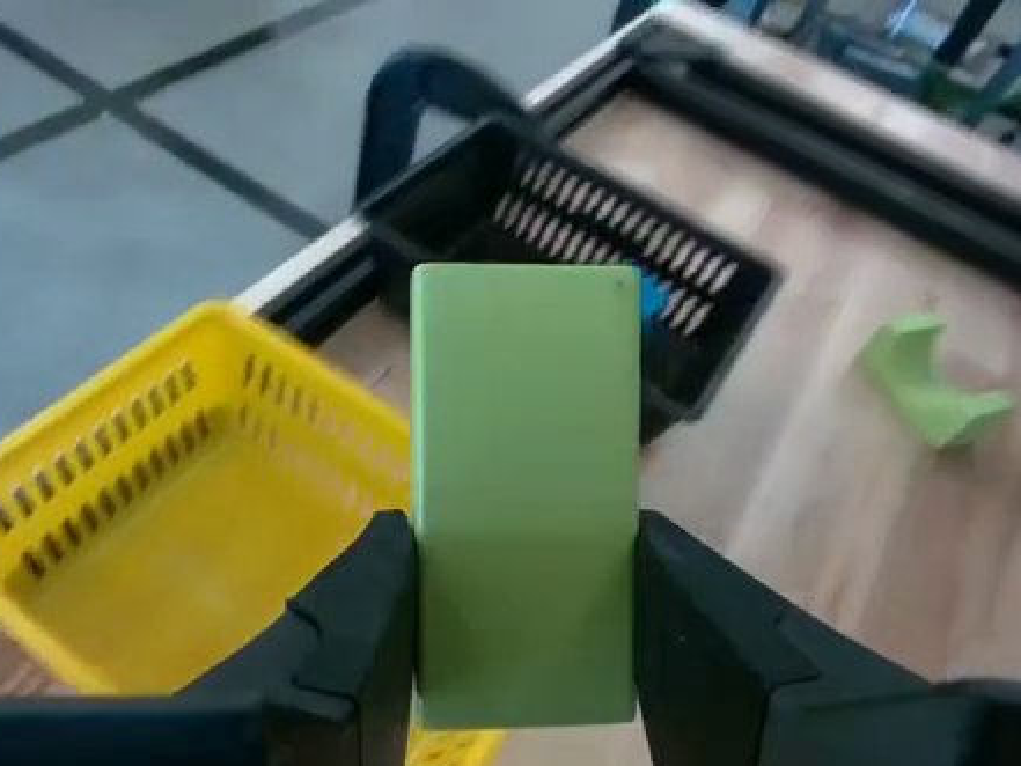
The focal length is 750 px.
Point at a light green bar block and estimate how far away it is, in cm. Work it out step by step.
Position in the image: (522, 473)
Edge pixels: (525, 264), (525, 727)
Size in the image = 727 - 264 = 463 px
Real size ≈ 6.3 cm
Depth = focal length * real size / size in the image = 750 * 6.3 / 463 = 10.2 cm
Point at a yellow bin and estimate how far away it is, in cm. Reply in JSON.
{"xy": [149, 510], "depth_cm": 25.6}
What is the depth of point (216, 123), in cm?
178.4
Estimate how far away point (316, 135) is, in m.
1.827
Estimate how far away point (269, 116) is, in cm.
184.1
